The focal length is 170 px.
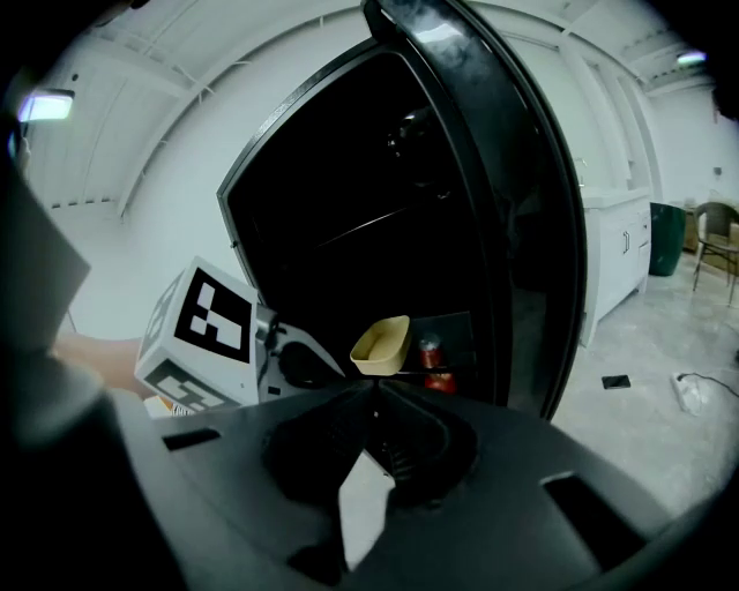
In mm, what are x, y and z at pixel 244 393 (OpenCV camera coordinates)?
(-77, 59, 82)

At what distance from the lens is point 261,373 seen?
0.405ft

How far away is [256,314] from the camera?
0.417ft

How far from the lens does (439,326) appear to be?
462mm

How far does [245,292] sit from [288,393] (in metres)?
0.096

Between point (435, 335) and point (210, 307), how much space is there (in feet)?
1.443

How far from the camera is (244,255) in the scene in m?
0.242

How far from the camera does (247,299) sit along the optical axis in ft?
0.403

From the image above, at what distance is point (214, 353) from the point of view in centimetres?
7.6

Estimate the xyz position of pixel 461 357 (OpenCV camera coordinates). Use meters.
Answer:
(0.261, 0.188, 0.471)

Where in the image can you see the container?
(380, 343)

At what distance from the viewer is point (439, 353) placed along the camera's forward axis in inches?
15.91

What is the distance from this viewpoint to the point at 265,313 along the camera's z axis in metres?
0.134
